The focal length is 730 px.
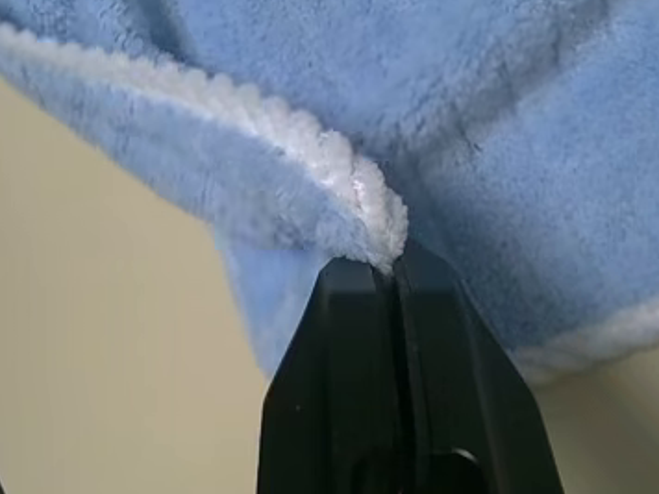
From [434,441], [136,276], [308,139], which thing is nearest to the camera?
[434,441]

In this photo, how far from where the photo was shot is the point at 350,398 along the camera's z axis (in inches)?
3.48

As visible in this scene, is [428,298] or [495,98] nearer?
[428,298]

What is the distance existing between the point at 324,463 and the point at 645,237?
0.10 metres

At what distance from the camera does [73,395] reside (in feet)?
0.64

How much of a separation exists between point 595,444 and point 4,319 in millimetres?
156

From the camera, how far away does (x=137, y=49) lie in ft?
0.53

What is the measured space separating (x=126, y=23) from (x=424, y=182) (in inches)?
3.08

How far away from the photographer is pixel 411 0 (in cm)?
16.6

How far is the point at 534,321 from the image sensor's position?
162 mm

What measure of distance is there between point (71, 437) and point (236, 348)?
0.179 ft

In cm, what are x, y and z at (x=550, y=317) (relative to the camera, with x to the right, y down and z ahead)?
(4.9, 1.5, 16.2)

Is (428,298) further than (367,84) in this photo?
No

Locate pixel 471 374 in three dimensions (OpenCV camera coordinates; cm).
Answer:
(1.8, 1.6, 9.2)

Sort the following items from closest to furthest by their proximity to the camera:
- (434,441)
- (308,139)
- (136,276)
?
1. (434,441)
2. (308,139)
3. (136,276)

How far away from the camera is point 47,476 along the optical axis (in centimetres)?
19.9

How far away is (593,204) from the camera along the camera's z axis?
6.19 inches

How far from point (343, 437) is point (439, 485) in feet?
0.04

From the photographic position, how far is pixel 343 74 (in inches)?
6.70

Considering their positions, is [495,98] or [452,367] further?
[495,98]

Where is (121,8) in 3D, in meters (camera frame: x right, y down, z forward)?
(-0.049, -0.056, 0.169)

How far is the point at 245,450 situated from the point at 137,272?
0.05 meters

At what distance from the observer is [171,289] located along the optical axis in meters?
0.19
